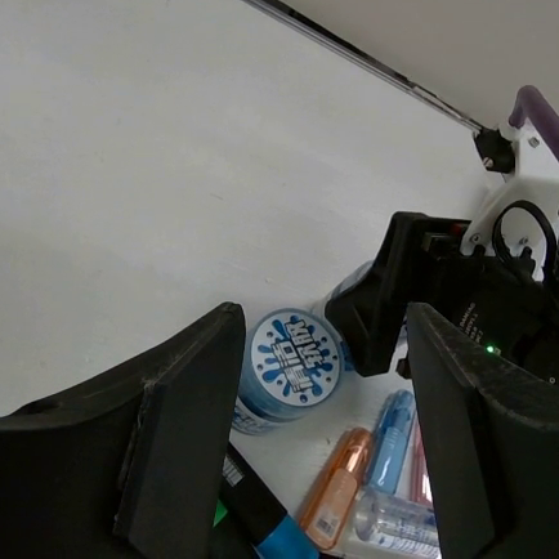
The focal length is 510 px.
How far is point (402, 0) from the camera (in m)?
0.586
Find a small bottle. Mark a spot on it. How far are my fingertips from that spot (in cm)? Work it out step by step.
Where the fingertips would meet: pixel (323, 312), depth ≈ 14.9 cm
Small bottle: pixel (323, 519), depth ≈ 31.7 cm
Forward = object depth - fingertip depth = 31.7 - 14.9 = 16.8 cm
Right of the fingertips ≈ -0.7 cm
Down from the fingertips ≈ 15.0 cm
Total distance = √(forward² + right² + down²) = √(16.8² + (-0.7)² + 15.0²) = 22.5 cm
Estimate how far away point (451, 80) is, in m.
0.665
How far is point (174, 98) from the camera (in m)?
0.438
